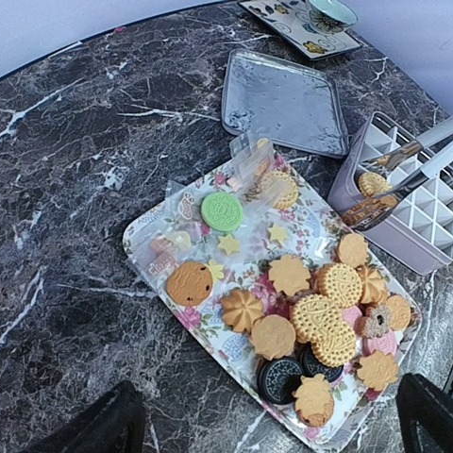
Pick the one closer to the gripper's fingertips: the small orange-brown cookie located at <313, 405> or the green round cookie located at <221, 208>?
The small orange-brown cookie.
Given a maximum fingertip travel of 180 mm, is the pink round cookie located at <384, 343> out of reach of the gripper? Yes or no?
Yes.
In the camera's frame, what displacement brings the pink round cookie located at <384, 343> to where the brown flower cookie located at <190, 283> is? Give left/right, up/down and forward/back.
199 mm left, 77 mm up and 41 mm back.
